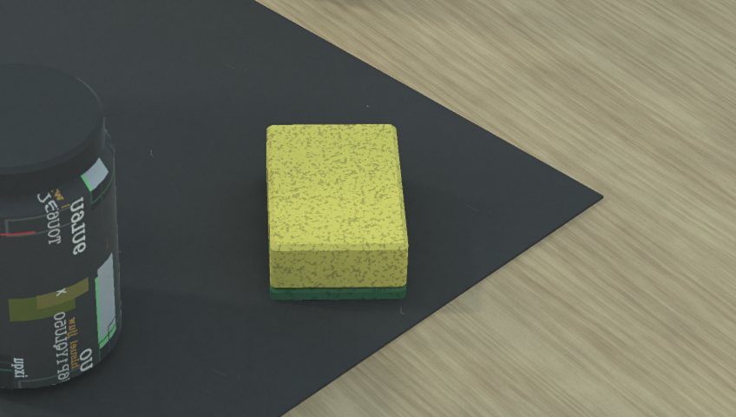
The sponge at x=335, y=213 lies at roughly 39.9 inches from the camera.
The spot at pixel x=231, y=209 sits 41.8 inches from the camera.
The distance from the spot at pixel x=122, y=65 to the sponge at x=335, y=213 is 7.3 inches.
